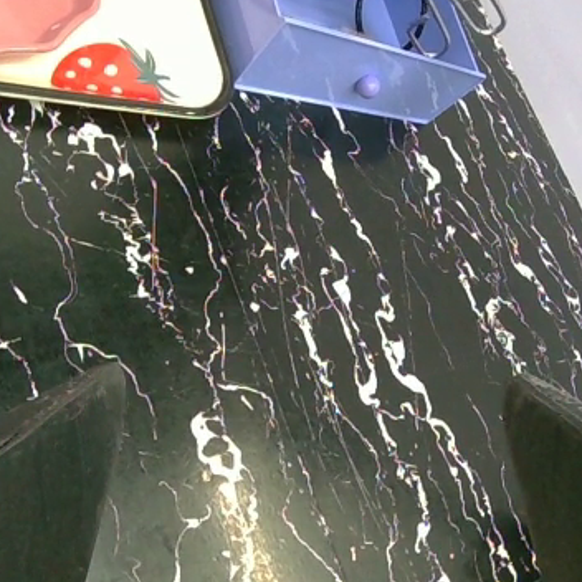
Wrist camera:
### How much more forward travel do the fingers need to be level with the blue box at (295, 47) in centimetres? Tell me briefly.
35.2 cm ahead.

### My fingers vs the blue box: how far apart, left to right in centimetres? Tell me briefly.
Something like 2.2 cm to the left.

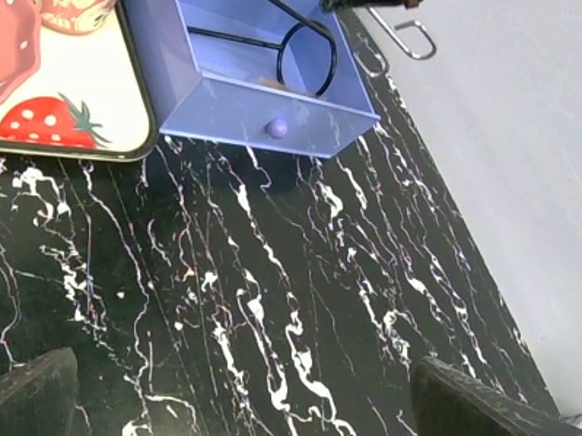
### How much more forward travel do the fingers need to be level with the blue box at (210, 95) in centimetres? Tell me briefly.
33.9 cm ahead.

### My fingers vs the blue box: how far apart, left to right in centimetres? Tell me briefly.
Something like 3.5 cm to the left.

